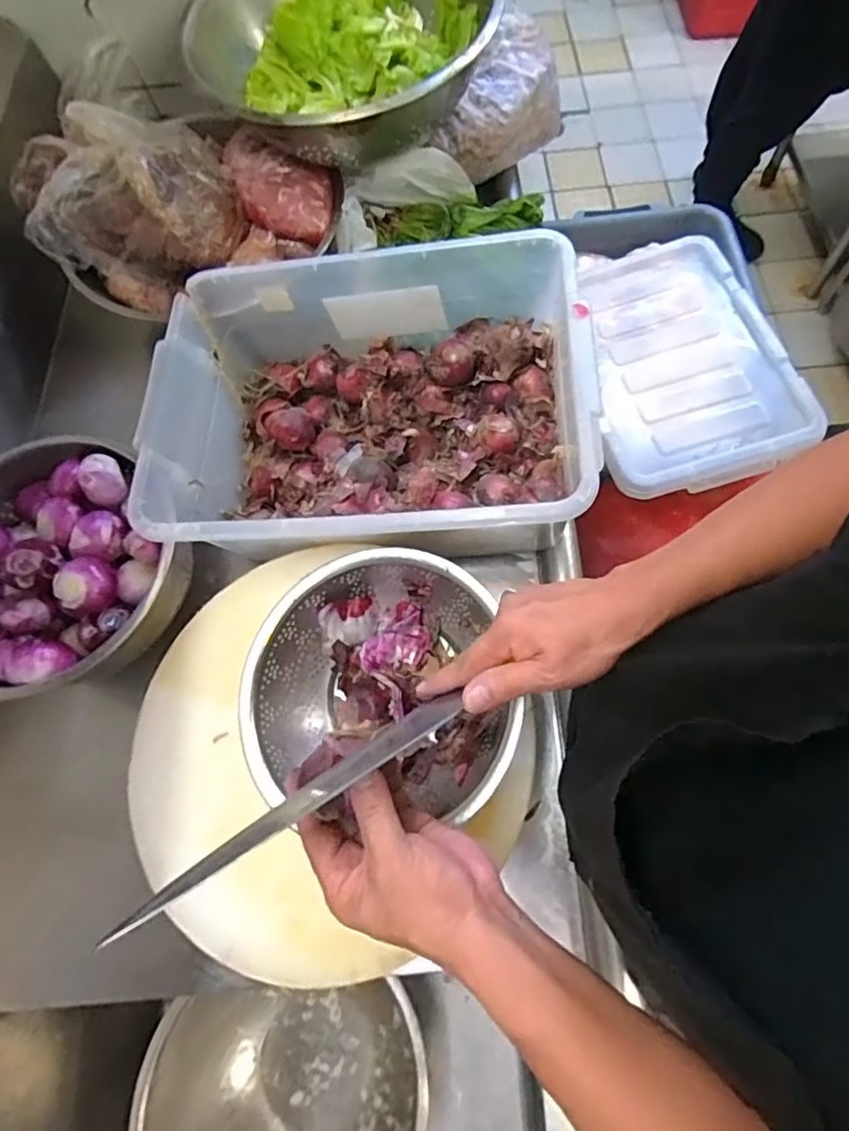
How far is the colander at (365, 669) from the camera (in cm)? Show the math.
Edges: (237, 708), (527, 708)
True span: about 25.4 cm
Span in pixels = 527 - 237 = 290 px
Focal length: about 580 px
Distance = focal length * true span / span in pixels = 580 * 25.4 / 290 = 50.8 cm
